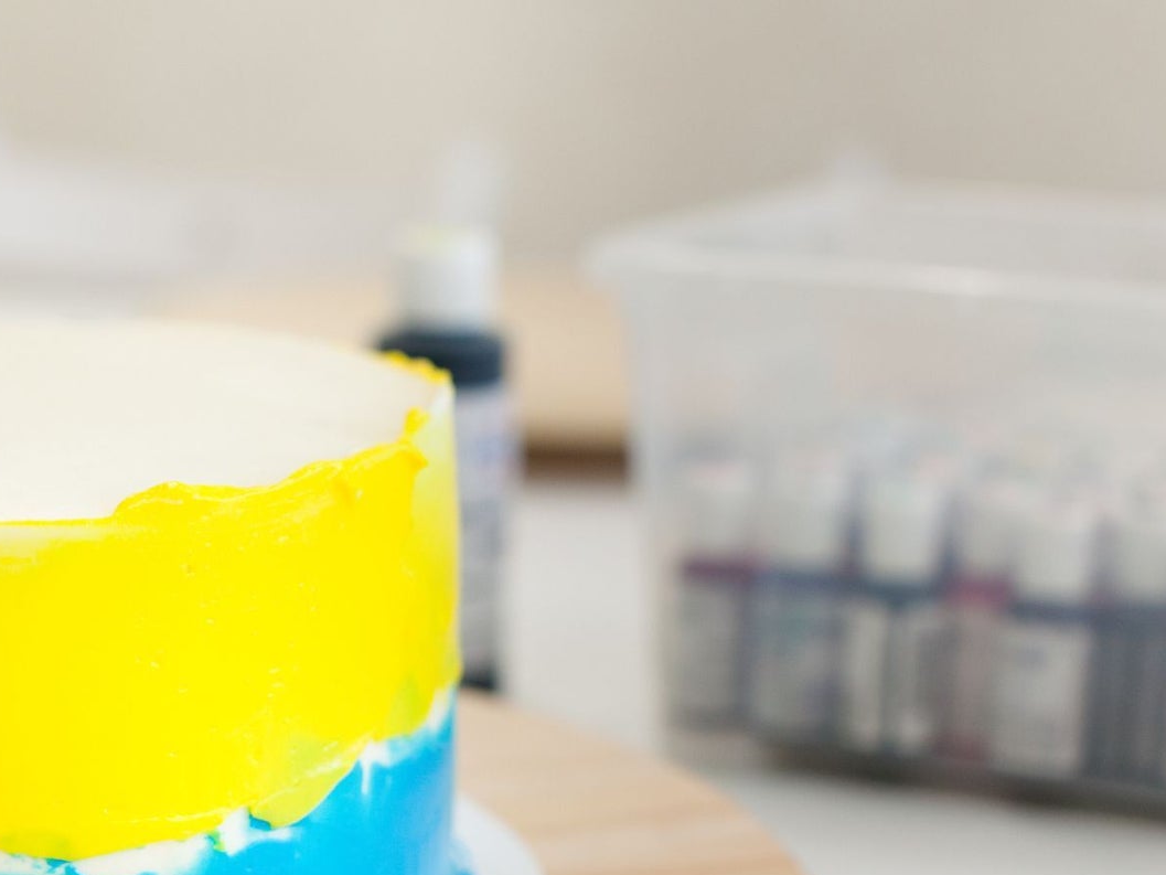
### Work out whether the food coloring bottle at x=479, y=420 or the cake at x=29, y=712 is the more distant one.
the food coloring bottle

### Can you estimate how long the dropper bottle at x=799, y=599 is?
0.073 metres

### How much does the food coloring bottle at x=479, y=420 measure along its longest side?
0.120 metres

